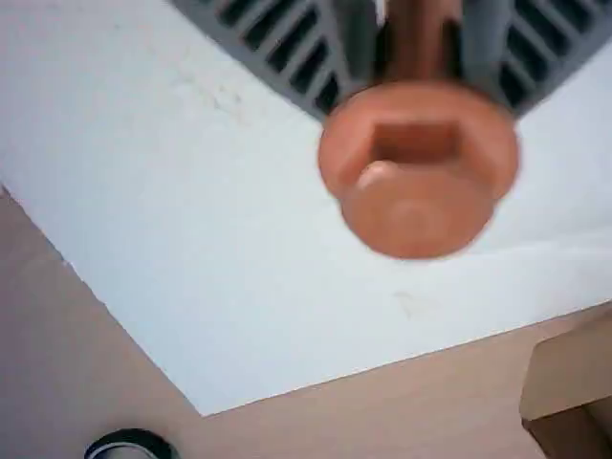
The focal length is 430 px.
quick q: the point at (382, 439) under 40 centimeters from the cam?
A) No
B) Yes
B
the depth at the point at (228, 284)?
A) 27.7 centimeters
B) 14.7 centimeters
A
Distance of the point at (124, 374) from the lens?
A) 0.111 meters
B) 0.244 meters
B
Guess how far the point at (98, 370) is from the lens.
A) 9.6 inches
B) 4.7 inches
A
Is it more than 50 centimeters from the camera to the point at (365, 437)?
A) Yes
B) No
B
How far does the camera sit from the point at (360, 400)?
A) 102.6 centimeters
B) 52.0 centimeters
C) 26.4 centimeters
C
